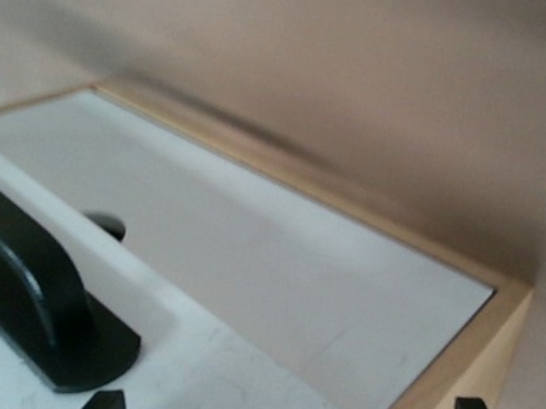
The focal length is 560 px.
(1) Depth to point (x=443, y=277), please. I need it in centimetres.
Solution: Depth: 22.9 cm.
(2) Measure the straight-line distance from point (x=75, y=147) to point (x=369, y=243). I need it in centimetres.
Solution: Close to 18.0 cm.
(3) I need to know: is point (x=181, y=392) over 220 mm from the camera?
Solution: no
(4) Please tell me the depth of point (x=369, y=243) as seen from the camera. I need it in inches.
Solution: Approximately 9.8 in.
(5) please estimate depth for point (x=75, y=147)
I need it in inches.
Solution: That's 12.9 in.
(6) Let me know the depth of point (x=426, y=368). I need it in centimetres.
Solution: Roughly 18.9 cm from the viewpoint.
